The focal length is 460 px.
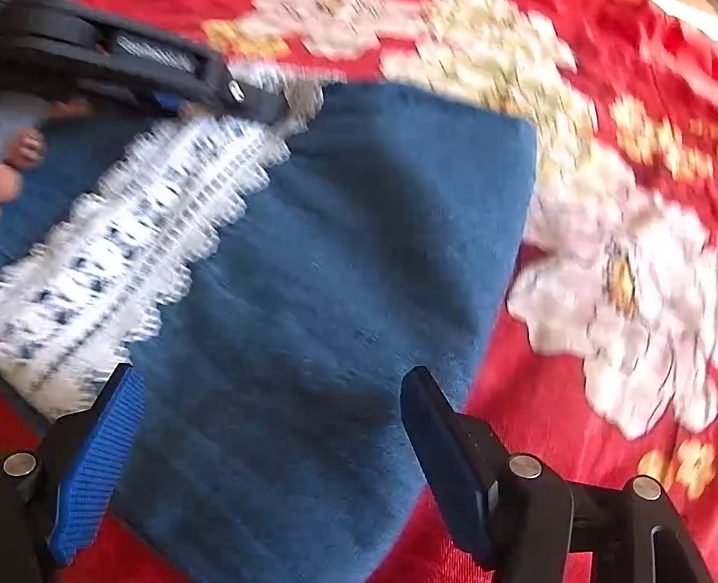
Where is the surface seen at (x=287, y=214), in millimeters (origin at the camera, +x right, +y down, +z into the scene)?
(-29, -31, 182)

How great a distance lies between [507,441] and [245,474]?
87 millimetres

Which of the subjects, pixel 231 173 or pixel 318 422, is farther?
pixel 231 173

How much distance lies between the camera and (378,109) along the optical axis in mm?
198

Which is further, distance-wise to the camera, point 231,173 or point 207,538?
point 231,173

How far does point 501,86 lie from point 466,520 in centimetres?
28.3

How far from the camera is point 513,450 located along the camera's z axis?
0.142 metres

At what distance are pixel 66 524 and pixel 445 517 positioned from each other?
7.3 cm

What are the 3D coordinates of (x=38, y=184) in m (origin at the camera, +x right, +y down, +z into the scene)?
(-0.165, -0.054, 0.190)

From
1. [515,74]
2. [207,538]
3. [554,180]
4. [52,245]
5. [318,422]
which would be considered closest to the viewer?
[207,538]

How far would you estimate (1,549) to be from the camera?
4.4cm

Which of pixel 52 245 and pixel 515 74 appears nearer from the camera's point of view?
pixel 52 245

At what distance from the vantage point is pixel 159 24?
0.339 meters

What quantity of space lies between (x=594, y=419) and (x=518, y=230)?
0.082 metres

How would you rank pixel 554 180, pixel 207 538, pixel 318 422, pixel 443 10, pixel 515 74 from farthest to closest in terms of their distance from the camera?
pixel 443 10, pixel 515 74, pixel 554 180, pixel 318 422, pixel 207 538

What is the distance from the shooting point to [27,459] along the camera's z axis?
0.214ft

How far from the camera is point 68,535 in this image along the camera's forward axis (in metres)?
0.058

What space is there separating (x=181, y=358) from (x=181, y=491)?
0.156 feet

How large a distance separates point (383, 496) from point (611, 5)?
51.0 centimetres

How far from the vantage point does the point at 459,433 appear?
0.091 m

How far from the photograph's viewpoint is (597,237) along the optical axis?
0.631 feet

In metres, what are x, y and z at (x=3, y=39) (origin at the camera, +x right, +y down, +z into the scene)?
(-0.104, -0.076, 0.090)

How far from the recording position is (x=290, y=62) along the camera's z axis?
11.16 inches
